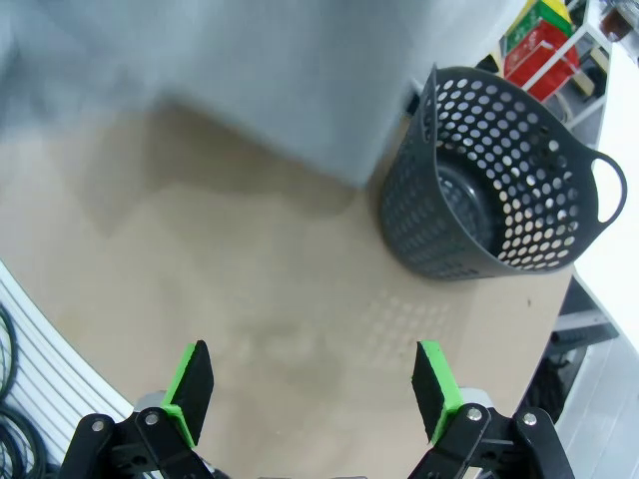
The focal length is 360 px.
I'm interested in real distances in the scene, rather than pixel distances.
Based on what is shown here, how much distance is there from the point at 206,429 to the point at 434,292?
1.190ft

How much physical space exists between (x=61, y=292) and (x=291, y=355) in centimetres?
32.6

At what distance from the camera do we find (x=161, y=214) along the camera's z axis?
455 millimetres

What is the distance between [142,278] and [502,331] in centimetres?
53.0

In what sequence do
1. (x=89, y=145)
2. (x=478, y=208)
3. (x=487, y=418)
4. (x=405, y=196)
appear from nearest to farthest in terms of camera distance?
(x=487, y=418)
(x=405, y=196)
(x=89, y=145)
(x=478, y=208)

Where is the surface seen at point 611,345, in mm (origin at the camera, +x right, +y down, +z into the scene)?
(1494, 496, 1371)

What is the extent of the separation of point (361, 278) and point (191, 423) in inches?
15.60

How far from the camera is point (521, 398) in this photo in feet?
1.602

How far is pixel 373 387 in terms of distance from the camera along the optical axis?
45.3cm

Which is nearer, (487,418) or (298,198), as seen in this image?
(487,418)

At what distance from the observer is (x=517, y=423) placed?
0.263 feet

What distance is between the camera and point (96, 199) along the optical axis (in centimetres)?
44.1

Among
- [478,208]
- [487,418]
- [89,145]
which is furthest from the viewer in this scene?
[478,208]

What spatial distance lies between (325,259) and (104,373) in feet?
1.094

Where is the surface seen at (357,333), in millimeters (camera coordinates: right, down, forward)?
(50, 112, 466)

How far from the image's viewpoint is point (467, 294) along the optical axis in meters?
0.509

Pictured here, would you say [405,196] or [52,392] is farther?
[52,392]

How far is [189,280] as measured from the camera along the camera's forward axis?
44.2 centimetres

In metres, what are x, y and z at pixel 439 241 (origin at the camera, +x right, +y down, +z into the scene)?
(0.123, -0.007, 0.359)

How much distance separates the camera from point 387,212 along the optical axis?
0.464 metres

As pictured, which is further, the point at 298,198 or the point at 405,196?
the point at 298,198

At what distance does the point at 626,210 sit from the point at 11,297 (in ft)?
4.415

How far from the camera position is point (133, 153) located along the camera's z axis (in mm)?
467
